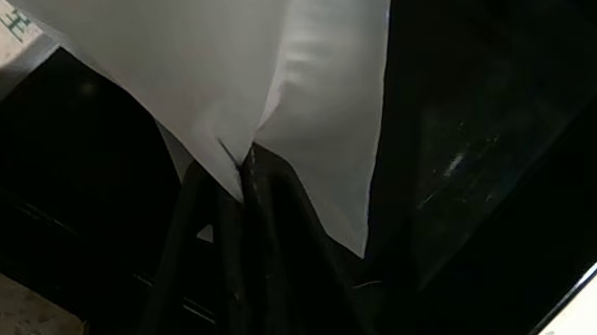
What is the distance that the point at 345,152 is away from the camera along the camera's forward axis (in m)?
0.148

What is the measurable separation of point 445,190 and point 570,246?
0.036 meters

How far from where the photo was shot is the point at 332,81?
0.141 m

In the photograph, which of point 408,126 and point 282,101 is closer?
point 282,101

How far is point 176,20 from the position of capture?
126mm

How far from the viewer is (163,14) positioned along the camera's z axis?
0.413ft

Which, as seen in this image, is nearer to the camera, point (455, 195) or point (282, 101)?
point (282, 101)

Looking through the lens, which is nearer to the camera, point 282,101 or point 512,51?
point 282,101

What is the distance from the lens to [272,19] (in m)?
0.131

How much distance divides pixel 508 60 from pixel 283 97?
0.224ft

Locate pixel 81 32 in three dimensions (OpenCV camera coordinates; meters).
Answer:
(-0.041, -0.025, 0.124)

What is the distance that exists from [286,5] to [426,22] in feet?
0.178

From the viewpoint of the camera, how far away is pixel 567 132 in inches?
7.23

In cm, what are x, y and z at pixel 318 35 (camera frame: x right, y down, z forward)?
(0.3, -2.6, 13.7)

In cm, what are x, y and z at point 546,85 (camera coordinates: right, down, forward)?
(5.9, -2.0, 18.1)

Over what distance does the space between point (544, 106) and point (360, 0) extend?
68 millimetres

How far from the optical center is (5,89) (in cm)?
15.7

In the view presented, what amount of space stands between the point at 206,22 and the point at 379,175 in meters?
0.078

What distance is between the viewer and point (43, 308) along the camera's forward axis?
0.627 feet

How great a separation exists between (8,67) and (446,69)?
10.7 cm

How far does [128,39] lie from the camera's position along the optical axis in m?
0.126
